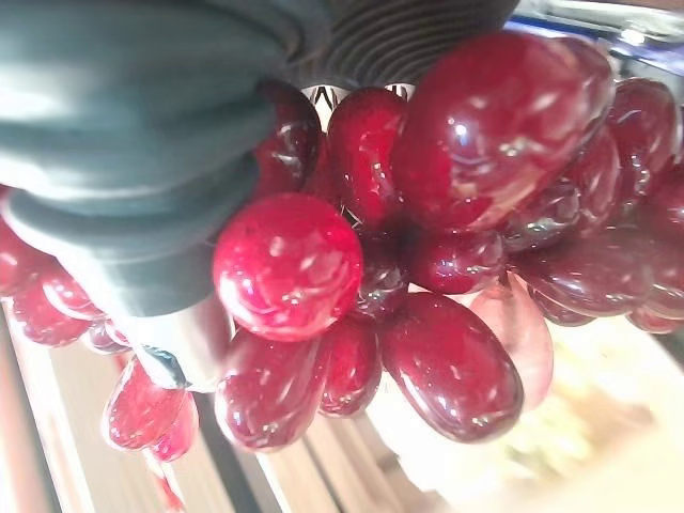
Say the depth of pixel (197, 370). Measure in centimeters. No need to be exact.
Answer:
Approx. 8 centimeters
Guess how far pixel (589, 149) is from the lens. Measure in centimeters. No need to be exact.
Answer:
Approx. 8 centimeters
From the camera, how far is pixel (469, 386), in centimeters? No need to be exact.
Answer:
Approx. 7 centimeters
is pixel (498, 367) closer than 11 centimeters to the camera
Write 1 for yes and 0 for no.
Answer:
1
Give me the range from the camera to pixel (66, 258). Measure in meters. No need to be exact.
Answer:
Approx. 0.06 meters
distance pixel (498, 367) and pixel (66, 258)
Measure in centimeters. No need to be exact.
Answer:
Approx. 9 centimeters
